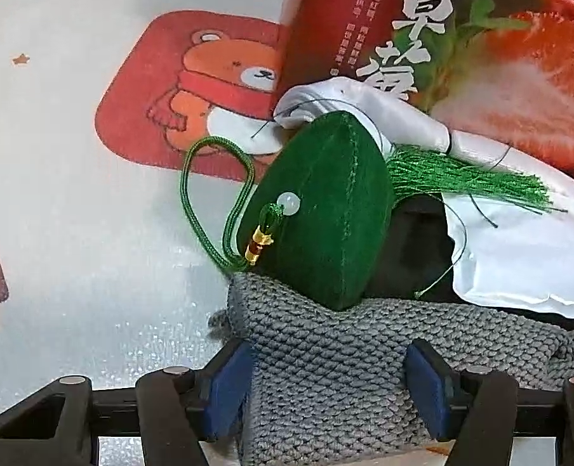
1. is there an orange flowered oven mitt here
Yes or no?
no
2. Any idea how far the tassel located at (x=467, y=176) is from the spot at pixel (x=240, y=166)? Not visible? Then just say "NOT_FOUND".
12.5 centimeters
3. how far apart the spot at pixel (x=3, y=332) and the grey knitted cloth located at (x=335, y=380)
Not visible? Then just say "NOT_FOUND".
13.0 centimeters
